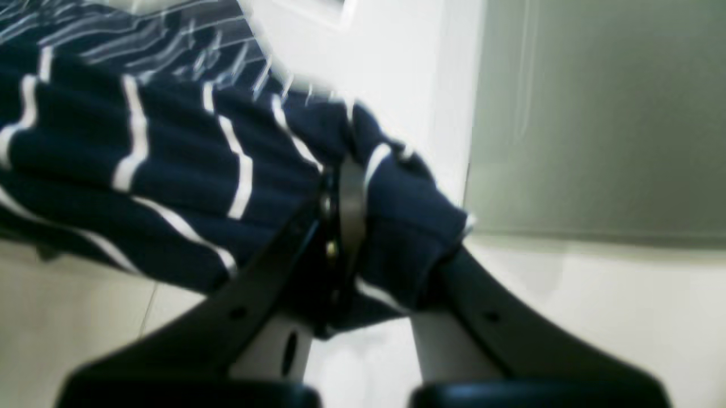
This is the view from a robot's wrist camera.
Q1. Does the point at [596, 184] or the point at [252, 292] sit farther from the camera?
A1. the point at [596, 184]

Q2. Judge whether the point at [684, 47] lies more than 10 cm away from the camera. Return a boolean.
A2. true

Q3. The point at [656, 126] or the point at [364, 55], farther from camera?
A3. the point at [364, 55]

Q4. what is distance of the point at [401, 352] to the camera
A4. ~38.0 cm

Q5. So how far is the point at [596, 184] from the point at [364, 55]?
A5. ~30.1 cm

